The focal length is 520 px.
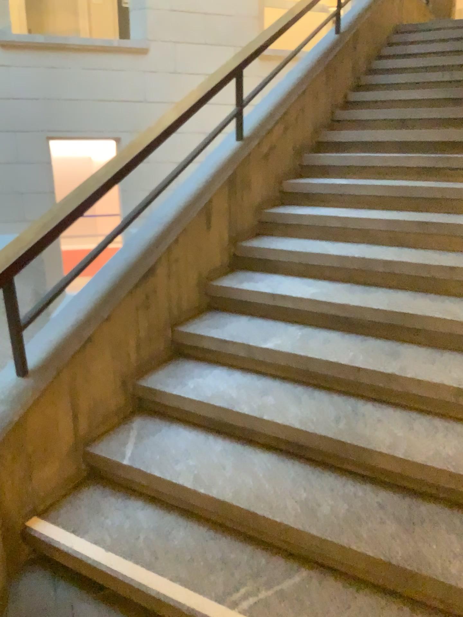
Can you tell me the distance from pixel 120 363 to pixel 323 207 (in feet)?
5.36

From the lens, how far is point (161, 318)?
8.10 ft

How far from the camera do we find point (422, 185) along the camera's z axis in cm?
315

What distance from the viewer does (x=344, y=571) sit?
1633 millimetres

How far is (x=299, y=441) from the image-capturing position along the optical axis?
1962mm

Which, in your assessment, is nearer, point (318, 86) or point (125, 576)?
point (125, 576)

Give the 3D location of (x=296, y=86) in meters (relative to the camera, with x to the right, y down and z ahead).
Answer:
(0.46, -1.50, 3.62)

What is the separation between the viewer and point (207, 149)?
2.80 meters

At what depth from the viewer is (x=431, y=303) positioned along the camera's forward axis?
233 cm

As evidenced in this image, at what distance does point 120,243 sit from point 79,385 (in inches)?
30.5

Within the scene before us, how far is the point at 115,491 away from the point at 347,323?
1.25 metres

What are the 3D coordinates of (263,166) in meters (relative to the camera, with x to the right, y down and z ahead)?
(0.20, -0.83, 3.19)

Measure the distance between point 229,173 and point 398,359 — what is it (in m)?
1.40

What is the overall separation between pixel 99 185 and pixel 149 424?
1.03 m

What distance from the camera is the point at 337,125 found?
408cm

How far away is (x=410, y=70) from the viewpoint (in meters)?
4.58

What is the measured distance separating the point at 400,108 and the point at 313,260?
74.4 inches

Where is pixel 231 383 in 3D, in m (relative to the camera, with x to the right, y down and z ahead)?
(0.00, 0.36, 2.30)

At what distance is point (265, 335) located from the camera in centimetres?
243

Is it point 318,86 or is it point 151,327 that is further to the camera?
point 318,86

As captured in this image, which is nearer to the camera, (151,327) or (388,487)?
(388,487)

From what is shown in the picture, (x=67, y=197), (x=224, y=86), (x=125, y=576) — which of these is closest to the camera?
(x=125, y=576)

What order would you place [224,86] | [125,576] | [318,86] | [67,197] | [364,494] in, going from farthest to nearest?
1. [318,86]
2. [224,86]
3. [67,197]
4. [364,494]
5. [125,576]
